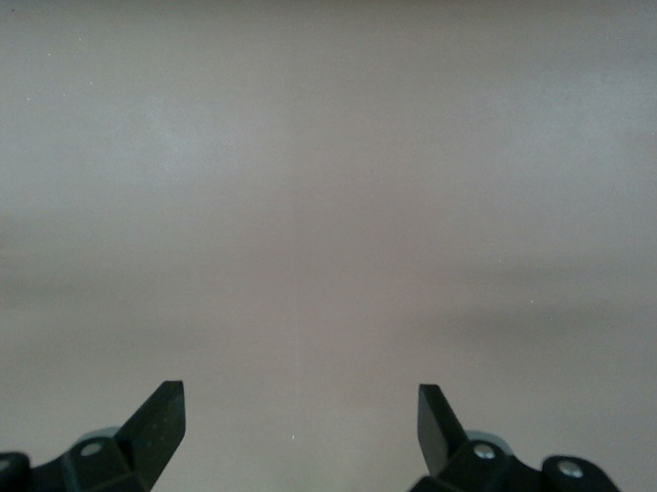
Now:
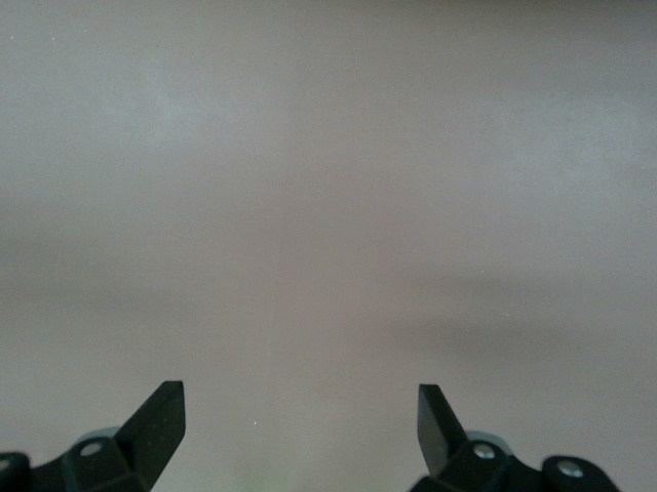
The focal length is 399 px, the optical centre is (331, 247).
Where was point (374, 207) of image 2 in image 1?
[382, 210]
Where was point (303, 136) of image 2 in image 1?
[304, 151]
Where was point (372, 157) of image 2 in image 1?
[373, 162]
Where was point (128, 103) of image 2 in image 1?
[137, 143]
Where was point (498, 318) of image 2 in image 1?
[523, 305]
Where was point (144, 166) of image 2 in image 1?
[158, 200]
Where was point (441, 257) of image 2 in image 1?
[456, 251]
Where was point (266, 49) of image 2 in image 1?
[258, 74]
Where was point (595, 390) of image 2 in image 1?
[637, 368]
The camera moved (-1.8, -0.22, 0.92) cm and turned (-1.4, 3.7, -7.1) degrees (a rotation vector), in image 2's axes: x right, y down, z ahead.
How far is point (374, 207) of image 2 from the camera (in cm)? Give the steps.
Match in image 1: (382, 210)
Lens distortion: small
With the camera's turn undone = (382, 210) rotated by (1.4, -3.7, 7.1) degrees = (361, 205)
Parallax in x = 361 - 374 = -13 px
Pixels from centre = 361 - 331 = 30 px
Depth = (focal length * move right - pixels from centre * move ahead) / parallax = (399 * (-1.8) - 30 * 0.92) / (-13) = (-718.2 - 27.6) / (-13) = -745.8 / (-13) = 57.4 cm
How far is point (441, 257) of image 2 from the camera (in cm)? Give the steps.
Match in image 1: (456, 251)
Lens distortion: small
With the camera's turn undone = (456, 251) rotated by (1.4, -3.7, 7.1) degrees = (427, 255)
Parallax in x = 427 - 441 = -14 px
Pixels from centre = 427 - 331 = 96 px
Depth = (focal length * move right - pixels from centre * move ahead) / parallax = (399 * (-1.8) - 96 * 0.92) / (-14) = (-718.2 - 88.32) / (-14) = -806.52 / (-14) = 57.6 cm
